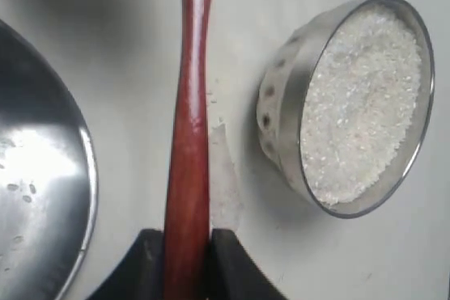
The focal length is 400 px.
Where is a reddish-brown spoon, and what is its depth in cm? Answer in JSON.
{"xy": [186, 226], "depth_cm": 10.9}
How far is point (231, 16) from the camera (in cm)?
25.3
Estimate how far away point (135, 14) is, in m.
0.22
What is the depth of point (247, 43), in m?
0.26
